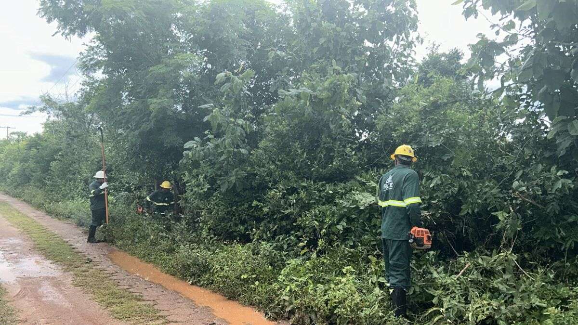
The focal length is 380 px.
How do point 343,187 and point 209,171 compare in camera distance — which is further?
point 209,171

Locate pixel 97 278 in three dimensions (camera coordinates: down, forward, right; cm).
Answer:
(193, 628, -318)

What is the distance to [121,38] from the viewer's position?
8328 mm

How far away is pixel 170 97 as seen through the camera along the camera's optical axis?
8055 millimetres

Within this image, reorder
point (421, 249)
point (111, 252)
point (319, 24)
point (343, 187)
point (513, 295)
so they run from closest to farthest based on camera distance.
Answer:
point (513, 295), point (421, 249), point (343, 187), point (319, 24), point (111, 252)

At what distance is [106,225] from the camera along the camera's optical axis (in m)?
9.78

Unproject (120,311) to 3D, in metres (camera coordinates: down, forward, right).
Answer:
(1.87, 4.75, -2.12)

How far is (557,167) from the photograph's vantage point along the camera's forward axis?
4199 millimetres

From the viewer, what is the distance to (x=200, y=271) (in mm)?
6137

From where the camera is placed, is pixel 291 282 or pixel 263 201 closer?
pixel 291 282

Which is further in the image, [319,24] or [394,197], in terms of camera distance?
[319,24]

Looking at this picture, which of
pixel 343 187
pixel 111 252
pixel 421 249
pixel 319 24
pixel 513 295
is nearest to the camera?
pixel 513 295

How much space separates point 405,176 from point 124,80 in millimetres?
7046

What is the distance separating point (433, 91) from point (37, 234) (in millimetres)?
10776

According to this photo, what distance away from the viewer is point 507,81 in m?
4.52

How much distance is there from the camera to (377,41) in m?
7.52

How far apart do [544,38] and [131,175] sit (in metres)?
11.8

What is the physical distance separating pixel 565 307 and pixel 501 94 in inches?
90.5

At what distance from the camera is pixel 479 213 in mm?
4805

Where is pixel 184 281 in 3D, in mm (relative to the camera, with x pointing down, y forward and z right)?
(1965, 6211, -1715)

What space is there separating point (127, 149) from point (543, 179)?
884cm

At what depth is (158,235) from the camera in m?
8.12

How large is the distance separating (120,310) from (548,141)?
18.3ft
